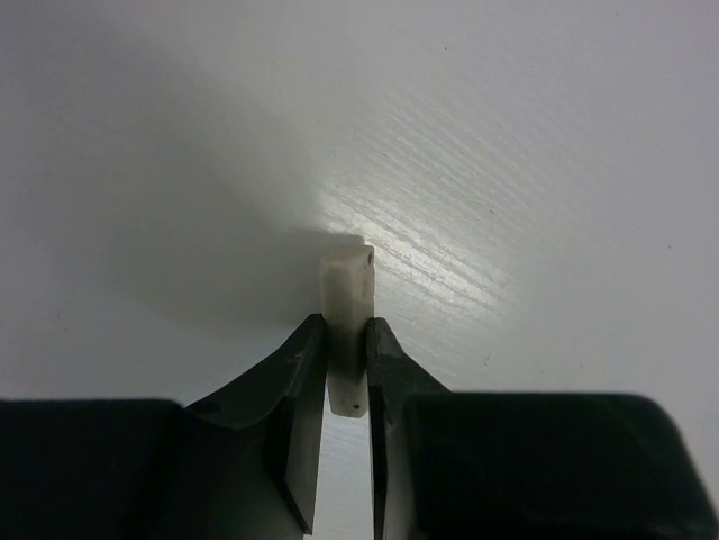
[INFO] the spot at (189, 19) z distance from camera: 12 cm.
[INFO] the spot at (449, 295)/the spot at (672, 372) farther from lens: The spot at (672, 372).
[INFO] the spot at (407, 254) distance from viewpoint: 15 cm.
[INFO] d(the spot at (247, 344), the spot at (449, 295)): 7 cm.
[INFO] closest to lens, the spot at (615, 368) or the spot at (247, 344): The spot at (247, 344).
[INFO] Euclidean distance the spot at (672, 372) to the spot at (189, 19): 23 cm.
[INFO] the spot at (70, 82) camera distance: 12 cm.
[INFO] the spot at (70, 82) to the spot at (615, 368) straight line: 22 cm.
